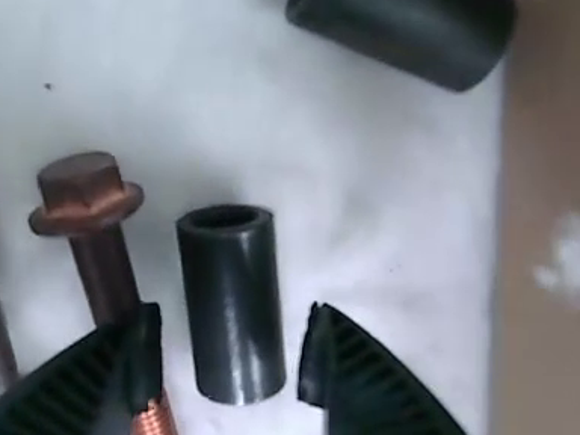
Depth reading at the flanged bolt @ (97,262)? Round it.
0.12 m
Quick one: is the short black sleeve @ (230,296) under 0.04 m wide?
Yep
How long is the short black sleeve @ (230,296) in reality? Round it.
0.04 m
